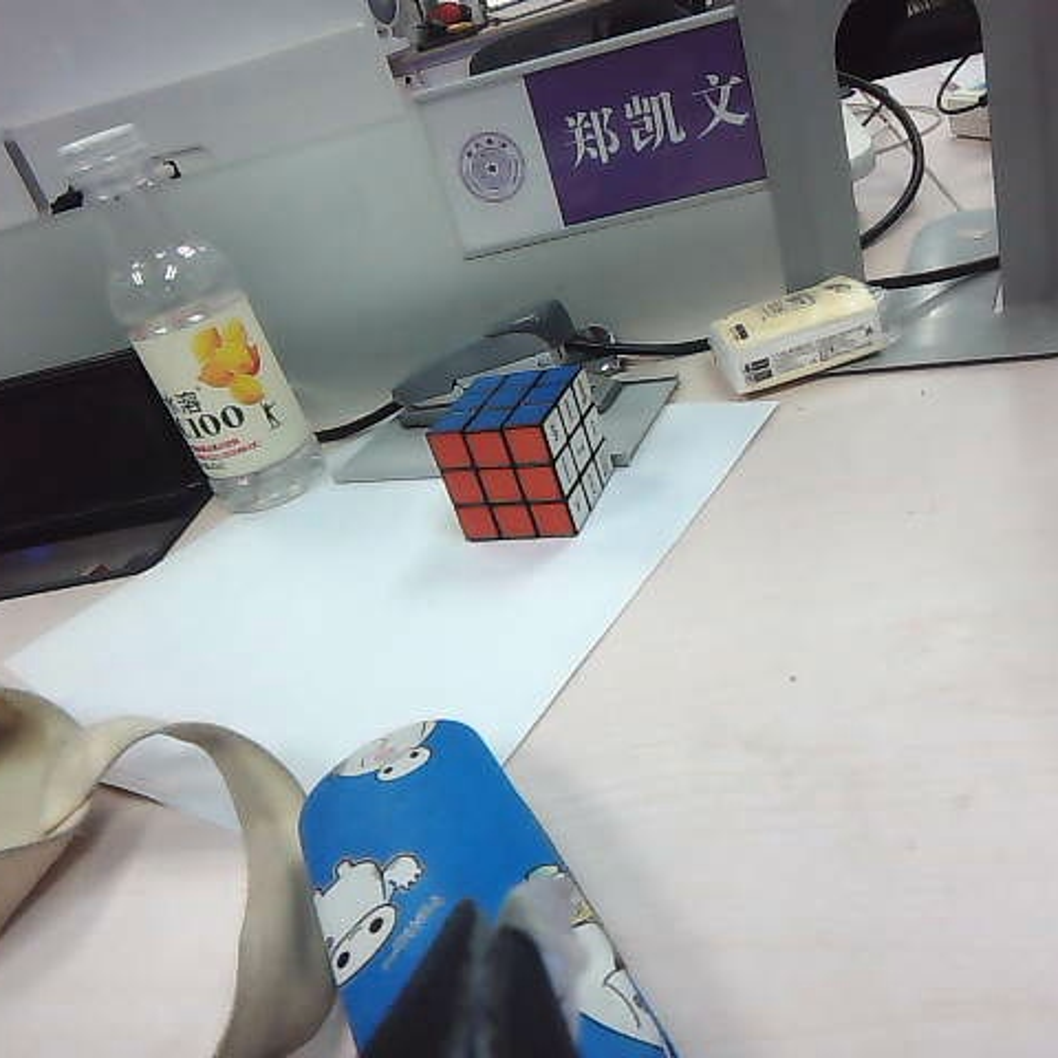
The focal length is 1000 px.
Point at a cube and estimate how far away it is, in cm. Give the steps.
Pixel: (521, 457)
Opposite edges: (511, 372), (529, 537)
Size in pixels = sqrt((529 - 511)^2 + (537 - 372)^2) = 166 px
Physical size: about 7.7 cm
Depth = focal length * physical size / size in pixels = 1000 * 7.7 / 166 = 46.4 cm
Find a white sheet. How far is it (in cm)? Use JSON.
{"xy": [336, 618], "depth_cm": 43.9}
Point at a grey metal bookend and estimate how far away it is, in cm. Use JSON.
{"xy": [1032, 309], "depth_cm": 50.7}
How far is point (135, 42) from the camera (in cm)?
68.3
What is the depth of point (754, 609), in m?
0.365
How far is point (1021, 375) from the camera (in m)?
0.460
